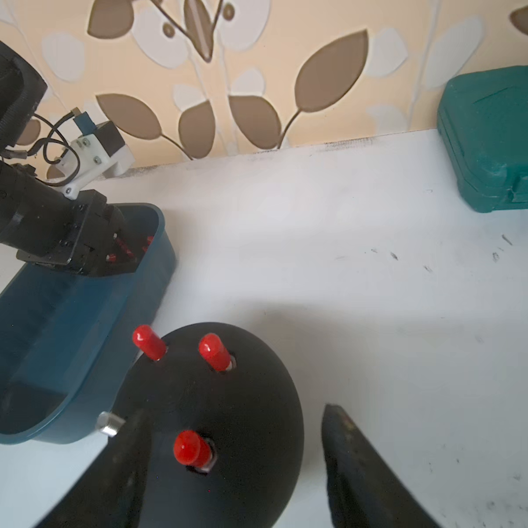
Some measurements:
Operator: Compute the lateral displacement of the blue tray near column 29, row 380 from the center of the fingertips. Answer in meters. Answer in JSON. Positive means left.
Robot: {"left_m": 0.232}
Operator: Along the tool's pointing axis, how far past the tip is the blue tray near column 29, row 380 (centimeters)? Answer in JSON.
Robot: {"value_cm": 17.8}
